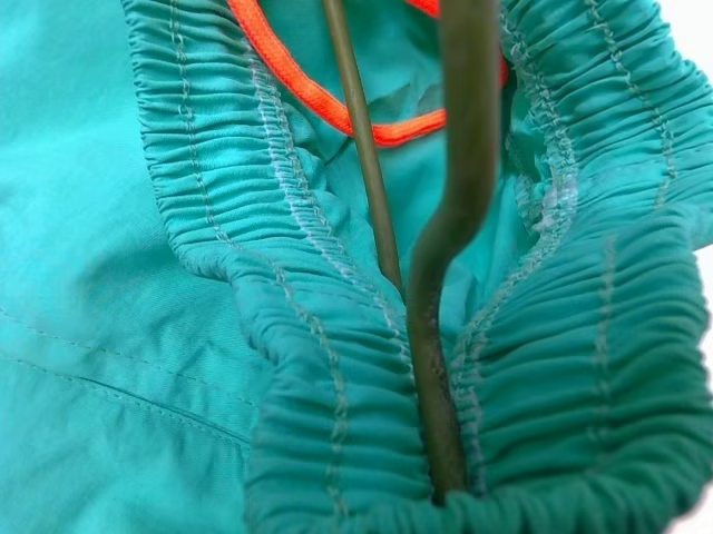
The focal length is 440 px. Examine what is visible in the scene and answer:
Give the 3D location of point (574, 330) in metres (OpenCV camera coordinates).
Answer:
(0.051, 0.014, 0.099)

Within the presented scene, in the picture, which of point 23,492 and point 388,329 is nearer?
point 388,329

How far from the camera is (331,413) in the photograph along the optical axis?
3.67 inches

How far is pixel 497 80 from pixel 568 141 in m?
0.040

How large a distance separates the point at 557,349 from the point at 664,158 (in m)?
0.046

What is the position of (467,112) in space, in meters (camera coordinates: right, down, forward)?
(0.018, -0.024, 0.067)

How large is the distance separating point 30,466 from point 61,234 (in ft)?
0.206

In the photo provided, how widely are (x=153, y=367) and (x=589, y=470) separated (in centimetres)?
10.3

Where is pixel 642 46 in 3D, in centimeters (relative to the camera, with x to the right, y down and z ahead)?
(6.1, -4.6, 9.0)

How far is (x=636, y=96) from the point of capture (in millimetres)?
93

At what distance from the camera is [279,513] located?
89 mm

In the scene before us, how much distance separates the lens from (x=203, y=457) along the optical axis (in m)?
0.112

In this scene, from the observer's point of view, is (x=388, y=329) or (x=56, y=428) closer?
(x=388, y=329)

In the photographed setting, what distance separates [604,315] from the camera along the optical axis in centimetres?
9.9

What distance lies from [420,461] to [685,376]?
2.29 inches

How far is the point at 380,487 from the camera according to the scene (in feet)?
0.306

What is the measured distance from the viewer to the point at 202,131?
3.84 inches

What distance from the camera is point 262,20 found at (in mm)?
100

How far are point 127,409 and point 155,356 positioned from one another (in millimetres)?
15

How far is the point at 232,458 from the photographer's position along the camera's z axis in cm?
11.1
